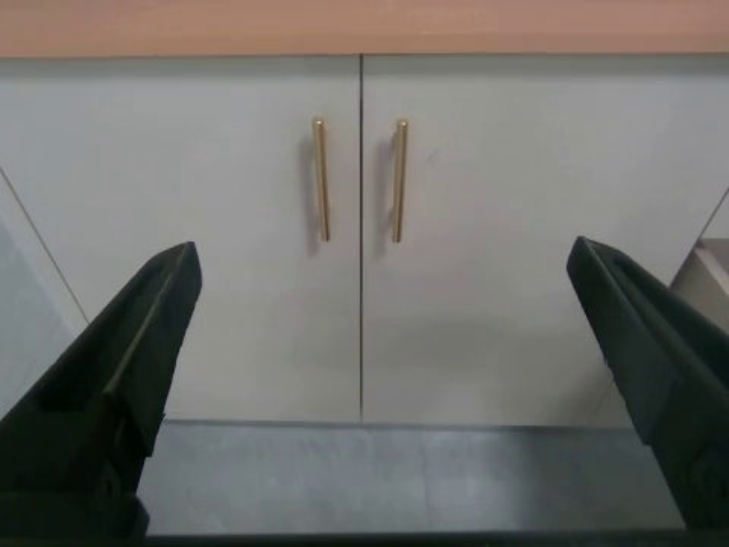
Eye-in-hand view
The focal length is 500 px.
Please report how much more distance separates the camera from the point at (369, 177) than from the point at (491, 35). Tell me briefly.
=> Looks like 10.3 cm.
Which is the far one, the point at (719, 310) or the point at (330, 514)? Answer in a sentence.
=> That's the point at (330, 514).
For this image, is the camera closer to the point at (160, 515) or not, when compared with the point at (82, 53)? Reply YES or NO.
=> NO
Distance, the point at (160, 515) to the point at (258, 496)? Answer in a sentence.
=> I'd say 17.9 cm.
Measure how far the point at (369, 177) and the point at (719, 310) are from each other. Tell me briefly.
=> roughly 44.2 cm
